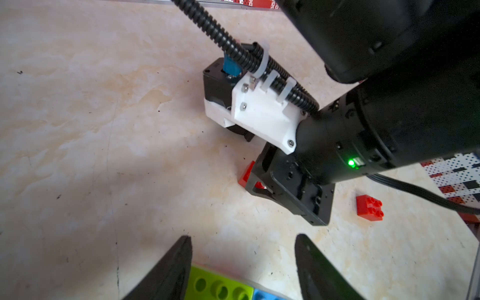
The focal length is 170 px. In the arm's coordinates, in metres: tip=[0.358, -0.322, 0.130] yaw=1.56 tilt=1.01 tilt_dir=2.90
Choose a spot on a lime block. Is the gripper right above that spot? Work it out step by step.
Lime block: pixel (220, 285)
Spot straight below the gripper: (207, 245)
Gap right in the image ≈ -0.002 m
Gap up in the image ≈ -0.024 m
Image right, in the arm's axes = (cos(yaw), sin(yaw)) = (cos(1.56), sin(1.56)) = (0.011, 1.000)
Image up, in the arm's axes = (-sin(yaw), cos(yaw)) = (-1.000, 0.011)
Move = gap right × image right + gap up × image up = -0.002 × (0.011, 1.000) + (-0.024) × (-1.000, 0.011) = (0.024, -0.002) m
Goal = tip + move = (0.358, -0.322) + (0.024, -0.002) = (0.382, -0.324) m
Distance to move = √(0.024² + (-0.002)²) = 0.024 m
Lined up (within 0.02 m)? 0.024 ≥ 0.02, so no
